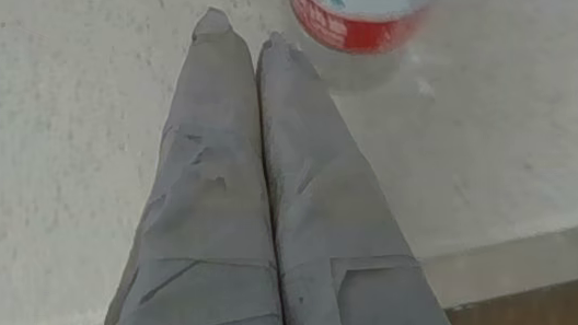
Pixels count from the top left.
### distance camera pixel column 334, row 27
Approx. 0.274 m.

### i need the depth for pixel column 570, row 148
Approx. 0.355 m.

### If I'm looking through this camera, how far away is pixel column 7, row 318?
Approx. 0.322 m.

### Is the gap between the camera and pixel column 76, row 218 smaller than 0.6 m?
Yes.

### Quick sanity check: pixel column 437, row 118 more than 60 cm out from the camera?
No.

